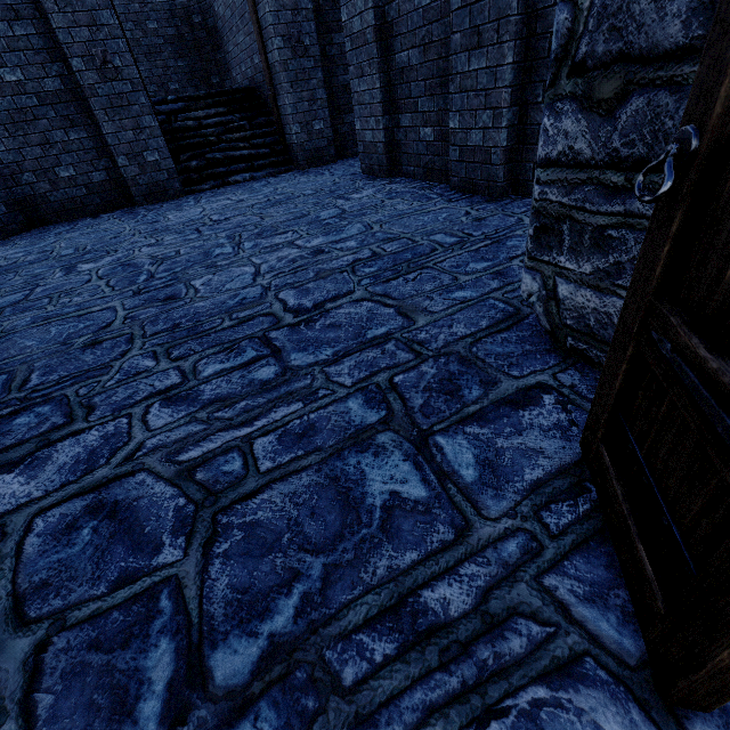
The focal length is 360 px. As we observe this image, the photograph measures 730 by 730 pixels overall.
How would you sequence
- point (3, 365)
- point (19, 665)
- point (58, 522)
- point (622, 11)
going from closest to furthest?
point (19, 665) → point (622, 11) → point (58, 522) → point (3, 365)

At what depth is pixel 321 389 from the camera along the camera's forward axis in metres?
2.00

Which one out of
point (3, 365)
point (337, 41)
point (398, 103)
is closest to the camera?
point (3, 365)

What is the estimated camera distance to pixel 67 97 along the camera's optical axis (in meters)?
6.70

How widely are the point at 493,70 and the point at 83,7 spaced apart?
703 centimetres

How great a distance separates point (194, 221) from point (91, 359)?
13.1 feet

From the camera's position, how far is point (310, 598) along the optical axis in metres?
1.16

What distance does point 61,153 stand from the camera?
7008 millimetres

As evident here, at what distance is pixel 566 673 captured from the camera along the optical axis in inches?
37.0

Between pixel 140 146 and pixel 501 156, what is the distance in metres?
7.02

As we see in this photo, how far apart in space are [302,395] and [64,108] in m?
8.60

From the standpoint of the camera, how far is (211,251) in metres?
4.38

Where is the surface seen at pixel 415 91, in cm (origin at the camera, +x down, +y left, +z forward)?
(-405, -75, 541)

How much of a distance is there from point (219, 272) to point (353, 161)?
6628mm

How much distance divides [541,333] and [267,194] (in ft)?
20.8

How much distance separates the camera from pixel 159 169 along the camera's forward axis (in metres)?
7.58

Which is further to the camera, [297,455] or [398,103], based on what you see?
[398,103]

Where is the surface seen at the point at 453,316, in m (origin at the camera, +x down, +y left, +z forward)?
(-0.32, -0.59, 2.43)

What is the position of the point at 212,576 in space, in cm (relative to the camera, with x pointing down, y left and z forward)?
(73, 53, 126)

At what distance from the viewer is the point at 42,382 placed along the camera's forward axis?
2455 millimetres

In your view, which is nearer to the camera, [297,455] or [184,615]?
[184,615]

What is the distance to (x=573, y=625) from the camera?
1017mm

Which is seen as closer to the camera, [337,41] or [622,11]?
[622,11]
